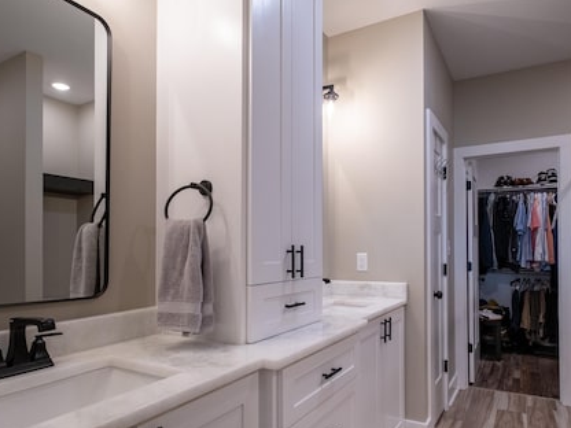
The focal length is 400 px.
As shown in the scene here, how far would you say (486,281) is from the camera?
499cm

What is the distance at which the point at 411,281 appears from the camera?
2.50 m

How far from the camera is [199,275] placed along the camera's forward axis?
133 centimetres

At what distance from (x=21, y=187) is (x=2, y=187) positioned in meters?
0.05

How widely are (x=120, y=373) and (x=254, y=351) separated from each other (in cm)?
40

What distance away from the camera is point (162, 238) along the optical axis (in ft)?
5.12

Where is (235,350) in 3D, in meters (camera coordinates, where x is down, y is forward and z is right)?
(0.44, 1.27, -0.16)

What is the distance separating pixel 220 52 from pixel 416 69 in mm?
1566

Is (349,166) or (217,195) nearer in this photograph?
(217,195)

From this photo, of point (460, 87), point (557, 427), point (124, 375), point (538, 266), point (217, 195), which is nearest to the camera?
point (124, 375)

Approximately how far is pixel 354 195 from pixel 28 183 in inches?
77.2

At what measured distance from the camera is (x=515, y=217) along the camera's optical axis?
4467 millimetres

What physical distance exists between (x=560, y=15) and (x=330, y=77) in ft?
5.11

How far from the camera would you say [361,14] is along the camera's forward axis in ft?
8.80

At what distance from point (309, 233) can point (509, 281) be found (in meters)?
4.22

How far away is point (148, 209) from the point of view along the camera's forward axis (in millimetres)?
1578

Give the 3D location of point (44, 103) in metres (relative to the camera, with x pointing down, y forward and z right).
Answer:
(-0.33, 1.30, -0.73)

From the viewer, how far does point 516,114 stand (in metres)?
3.34

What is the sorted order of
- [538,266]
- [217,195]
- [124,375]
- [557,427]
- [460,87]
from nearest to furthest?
[124,375] → [217,195] → [557,427] → [460,87] → [538,266]

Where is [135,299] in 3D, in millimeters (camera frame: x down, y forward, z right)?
(321, 1491, -550)

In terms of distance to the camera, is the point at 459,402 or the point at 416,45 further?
the point at 459,402

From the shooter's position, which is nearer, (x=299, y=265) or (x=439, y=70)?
(x=299, y=265)

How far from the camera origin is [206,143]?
1.50 meters
